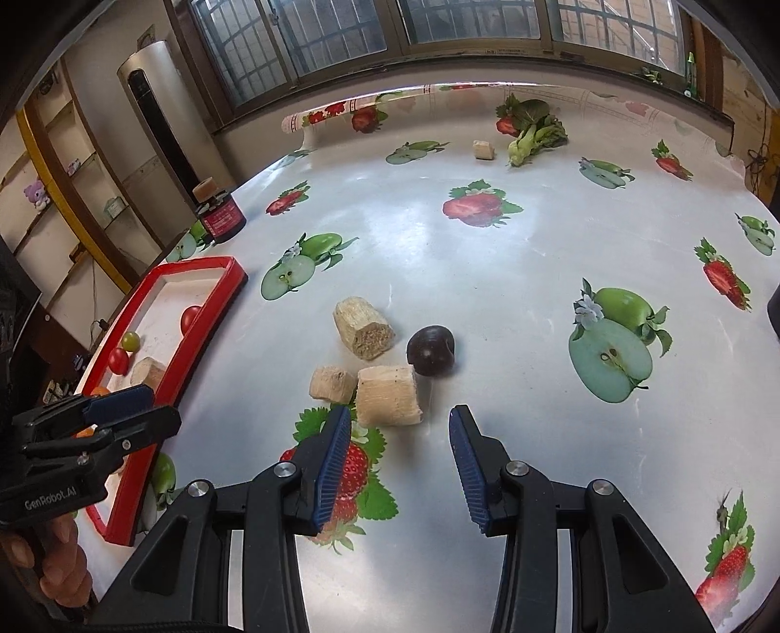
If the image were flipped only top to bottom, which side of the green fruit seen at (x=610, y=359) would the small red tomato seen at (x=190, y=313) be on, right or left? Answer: left
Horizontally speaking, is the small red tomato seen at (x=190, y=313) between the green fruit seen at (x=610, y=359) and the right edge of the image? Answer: no
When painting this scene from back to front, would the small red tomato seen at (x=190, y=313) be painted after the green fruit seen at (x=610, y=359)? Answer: no
